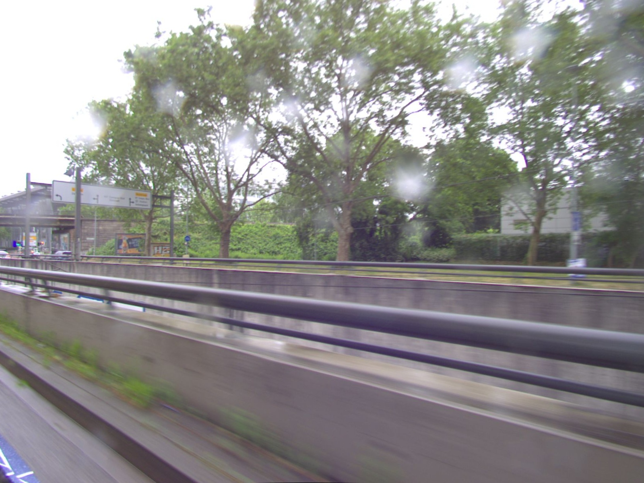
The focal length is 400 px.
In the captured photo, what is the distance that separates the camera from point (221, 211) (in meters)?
39.2

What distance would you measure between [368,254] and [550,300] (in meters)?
33.8

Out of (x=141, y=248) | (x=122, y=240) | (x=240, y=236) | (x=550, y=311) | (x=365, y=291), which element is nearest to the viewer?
(x=550, y=311)

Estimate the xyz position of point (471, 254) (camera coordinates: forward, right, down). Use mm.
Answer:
(41487, 15249, 1298)

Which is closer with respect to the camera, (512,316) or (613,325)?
(613,325)

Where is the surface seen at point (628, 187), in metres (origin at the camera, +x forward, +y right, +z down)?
(25.94, 19.36, -3.29)

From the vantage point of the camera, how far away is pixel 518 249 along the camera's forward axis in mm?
38015

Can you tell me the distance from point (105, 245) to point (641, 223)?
6098 centimetres

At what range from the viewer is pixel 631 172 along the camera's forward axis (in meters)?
24.9

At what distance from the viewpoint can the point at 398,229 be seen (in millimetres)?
40883

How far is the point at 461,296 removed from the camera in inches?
381

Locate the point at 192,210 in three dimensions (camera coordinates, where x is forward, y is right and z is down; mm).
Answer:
(47370, -15460, -3583)

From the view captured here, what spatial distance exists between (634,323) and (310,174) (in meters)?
21.3

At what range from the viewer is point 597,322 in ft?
26.3

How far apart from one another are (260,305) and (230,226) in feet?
82.7

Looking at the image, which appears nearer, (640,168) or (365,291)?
(365,291)

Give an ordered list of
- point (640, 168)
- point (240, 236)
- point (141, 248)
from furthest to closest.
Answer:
point (240, 236) > point (141, 248) > point (640, 168)

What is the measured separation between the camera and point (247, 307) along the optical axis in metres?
14.7

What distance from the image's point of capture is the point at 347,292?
1180cm

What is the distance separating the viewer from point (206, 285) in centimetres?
1634

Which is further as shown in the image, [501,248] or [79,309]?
[501,248]

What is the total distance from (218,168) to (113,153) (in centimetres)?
1063

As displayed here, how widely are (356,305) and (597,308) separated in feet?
18.7
